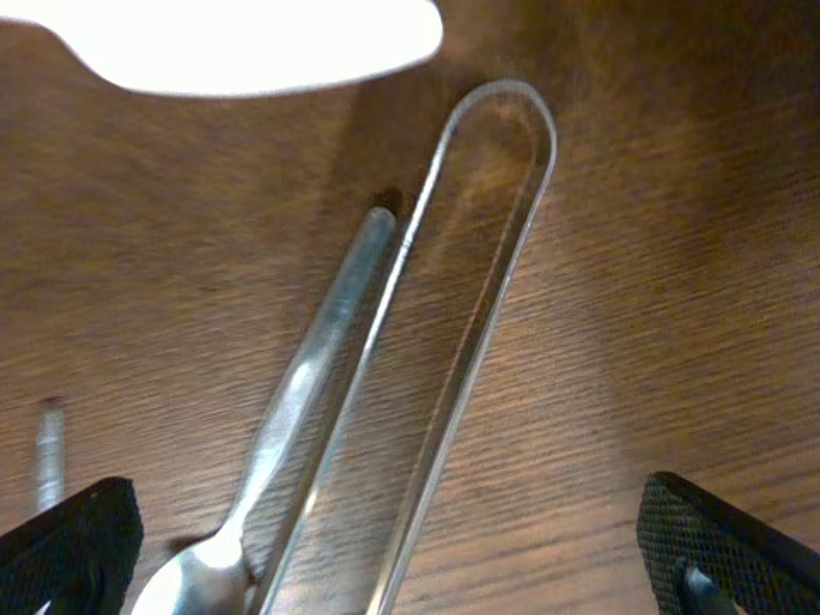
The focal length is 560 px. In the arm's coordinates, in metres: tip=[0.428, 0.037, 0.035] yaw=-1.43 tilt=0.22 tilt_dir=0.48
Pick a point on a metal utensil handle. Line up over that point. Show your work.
Metal utensil handle: pixel (313, 359)
Going straight down, the gripper lands at: (404, 401)
Offset right in the picture ≈ -0.023 m
Offset up in the picture ≈ 0.011 m
Picture right, in the arm's axes = (cos(yaw), sin(yaw)) = (cos(-1.43), sin(-1.43)) = (0.140, -0.990)
Picture up, in the arm's axes = (-sin(yaw), cos(yaw)) = (0.990, 0.140)
Move = offset right * picture right + offset up * picture up = -0.023 * (0.140, -0.990) + 0.011 * (0.990, 0.140) = (0.008, 0.024) m
Goal = tip + move = (0.428, 0.037) + (0.008, 0.024) = (0.436, 0.061) m
Distance to move = sqrt(0.008^2 + 0.024^2) = 0.025 m
Lined up before moving (within 0.02 m)? 0.025 >= 0.02, so no
